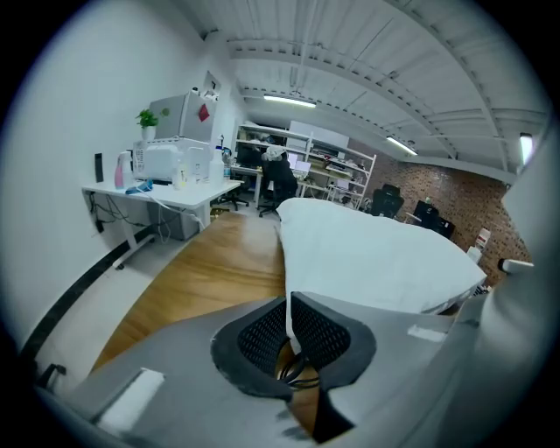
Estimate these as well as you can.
Query: How much distance lies between point (x=299, y=178) and point (x=346, y=119), point to point in m?
Result: 2.31 m
Query: what is distance of point (x=197, y=269) to the camera
Use m.
Result: 0.22 m
Query: How far does point (x=243, y=285) lie from the point of view of this shot in m?
Result: 0.22 m
Query: In this image, which is closer: point (x=207, y=242) or point (x=346, y=119)?
Result: point (x=207, y=242)
Query: Now determine: point (x=299, y=178) or point (x=380, y=171), which is farther from the camera?
Result: point (x=380, y=171)
Query: distance camera point (x=340, y=178)
Use m.
Result: 3.20 m
Query: How far is point (x=380, y=171) located from point (x=243, y=285) in m?
Result: 6.45 m
